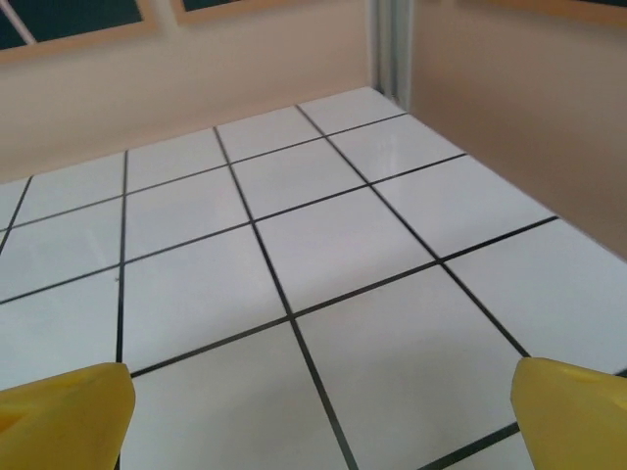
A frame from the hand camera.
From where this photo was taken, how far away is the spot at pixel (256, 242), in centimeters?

I'd estimate 28 centimeters.

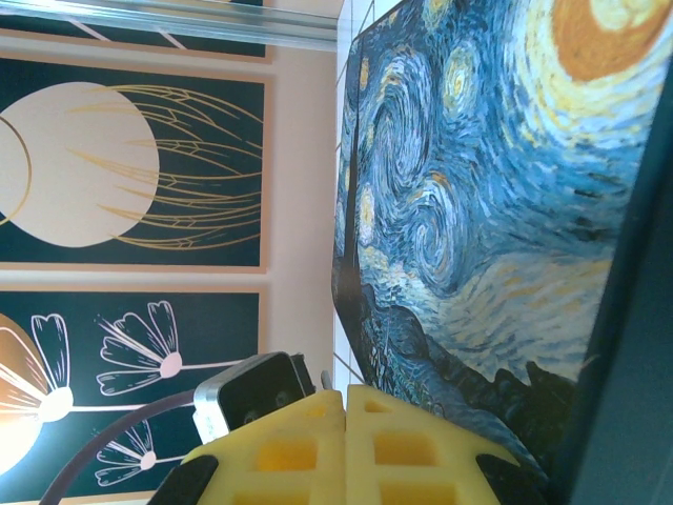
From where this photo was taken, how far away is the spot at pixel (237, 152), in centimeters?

I'd estimate 67 centimeters.

